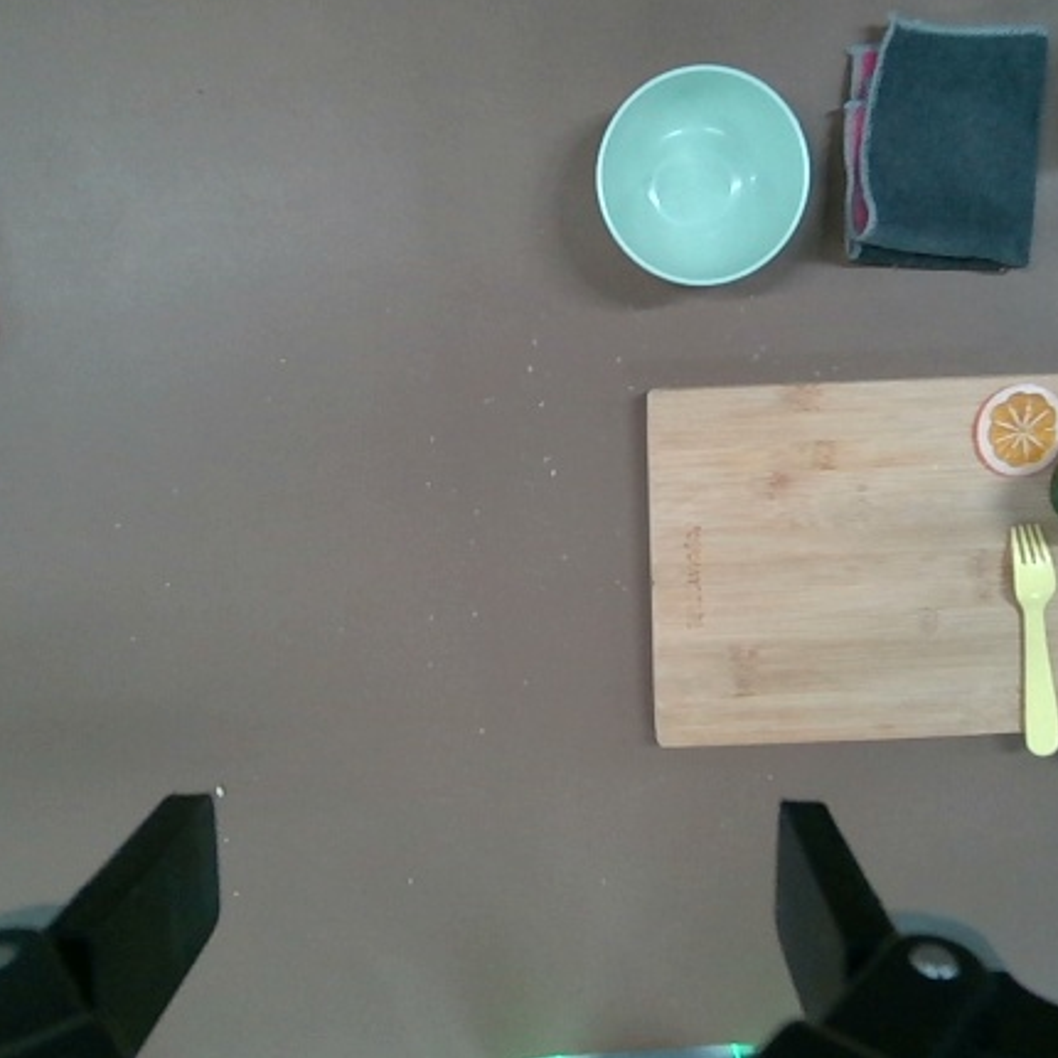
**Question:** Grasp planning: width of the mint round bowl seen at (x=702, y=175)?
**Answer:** It's about 12cm across.

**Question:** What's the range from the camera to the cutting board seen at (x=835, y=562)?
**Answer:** About 61cm.

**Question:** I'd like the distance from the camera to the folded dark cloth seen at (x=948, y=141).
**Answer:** Depth: 56cm.

